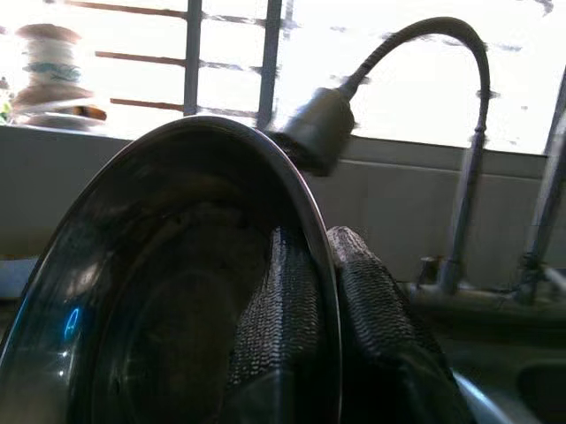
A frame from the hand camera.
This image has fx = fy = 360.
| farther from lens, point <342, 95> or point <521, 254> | Point <521, 254>. |
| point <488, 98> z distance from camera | 34.8 centimetres. |
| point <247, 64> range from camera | 57.1 centimetres. |
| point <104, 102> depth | 66.1 centimetres. |
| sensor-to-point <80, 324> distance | 16.5 centimetres. |
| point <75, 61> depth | 68.4 centimetres. |
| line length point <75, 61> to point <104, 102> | 11.2 centimetres. |
